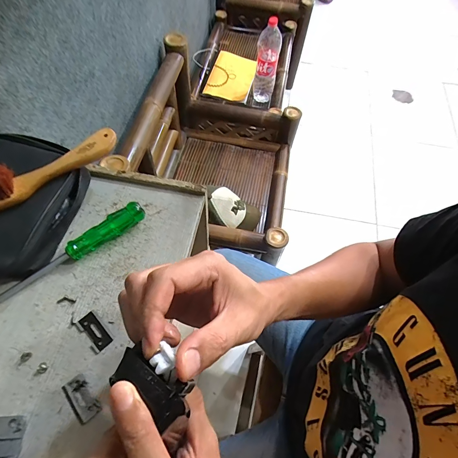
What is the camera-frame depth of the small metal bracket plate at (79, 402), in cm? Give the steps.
Opposite edges: (70, 380), (93, 417)
Physical size across the line of sight ≈ 4.1 cm
Size in pixels = √((93 − 70)² + (417 − 380)²) = 44 px
Focal length ≈ 300 px
Distance from the camera = focal length × physical size ÷ size in pixels = 300 × 4.1 ÷ 44 = 28.0 cm
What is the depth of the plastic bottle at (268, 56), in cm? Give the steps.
Opposite edges: (274, 15), (258, 104)
Physical size across the line of sight ≈ 37.1 cm
Size in pixels = √((274 − 258)² + (104 − 15)²) = 90 px
Distance from the camera = focal length × physical size ÷ size in pixels = 300 × 37.1 ÷ 90 = 123.7 cm
